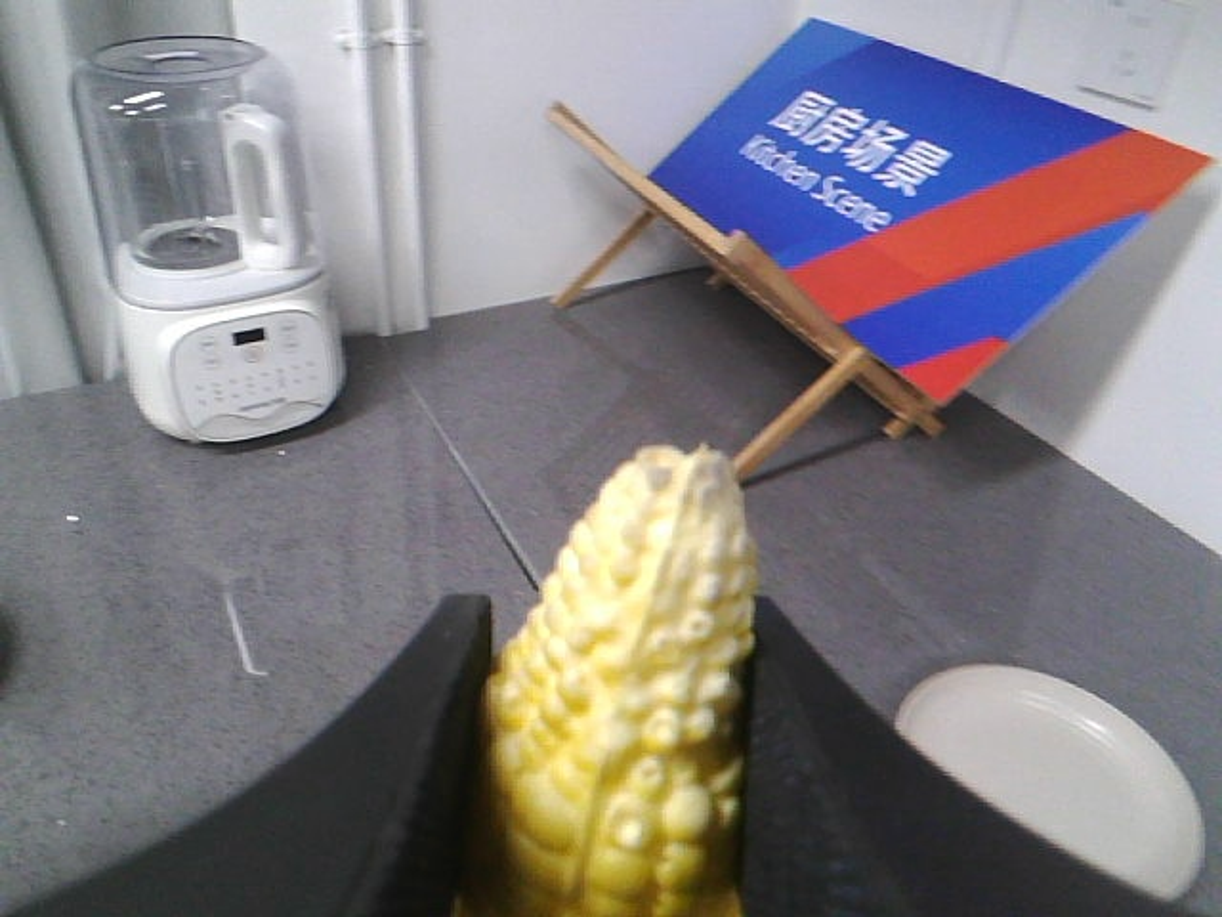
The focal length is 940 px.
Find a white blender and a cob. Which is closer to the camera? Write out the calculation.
White blender: at (226, 316), depth ≈ 87.4 cm
Cob: at (613, 744), depth ≈ 8.3 cm
Compare the depths: 8.3 < 87.4
Closer: cob
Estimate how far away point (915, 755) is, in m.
0.078
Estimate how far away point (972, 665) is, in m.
0.736
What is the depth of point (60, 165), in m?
0.941
